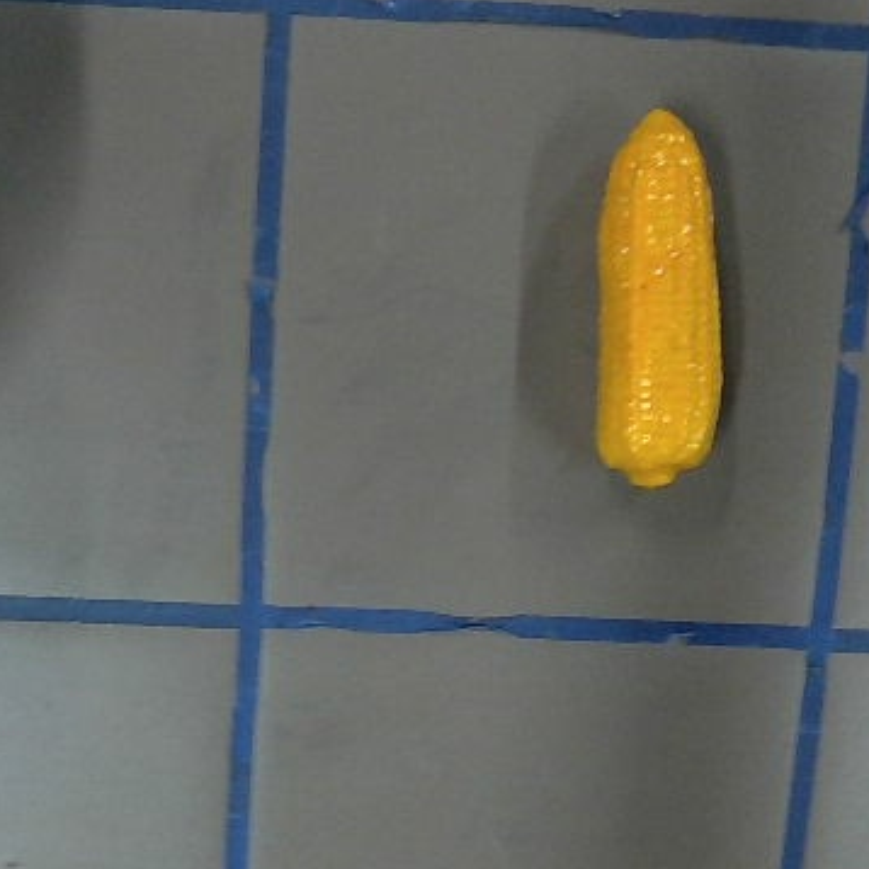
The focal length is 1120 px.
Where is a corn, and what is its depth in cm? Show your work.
Position in the image: (659, 396)
Edges: (656, 486), (661, 110)
Size in pixels = √((661 - 656)² + (486 - 110)²) = 376 px
Real size ≈ 13.7 cm
Depth = focal length · real size / size in pixels = 1120 · 13.7 / 376 = 40.8 cm
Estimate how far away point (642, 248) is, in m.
0.402
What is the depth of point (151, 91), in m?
0.423
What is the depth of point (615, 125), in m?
0.432
